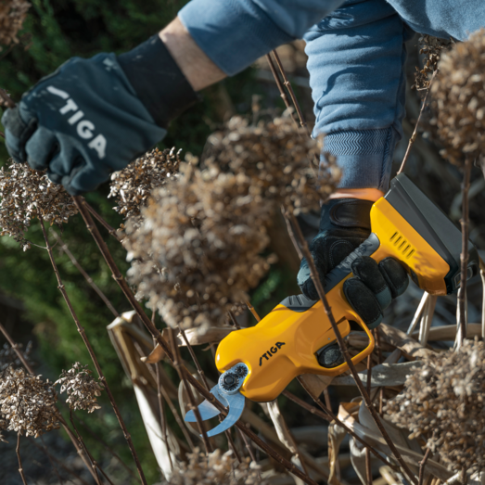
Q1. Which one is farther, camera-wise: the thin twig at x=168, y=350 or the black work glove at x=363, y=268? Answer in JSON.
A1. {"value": "black work glove"}

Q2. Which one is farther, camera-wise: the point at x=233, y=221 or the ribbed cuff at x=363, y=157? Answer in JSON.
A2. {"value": "ribbed cuff at x=363, y=157"}

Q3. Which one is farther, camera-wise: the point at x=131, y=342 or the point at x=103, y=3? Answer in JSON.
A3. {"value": "point at x=103, y=3"}

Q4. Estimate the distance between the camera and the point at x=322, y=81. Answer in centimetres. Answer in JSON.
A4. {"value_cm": 75.4}

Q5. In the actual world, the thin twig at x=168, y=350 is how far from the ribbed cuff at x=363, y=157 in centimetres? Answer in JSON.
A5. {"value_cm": 30.5}

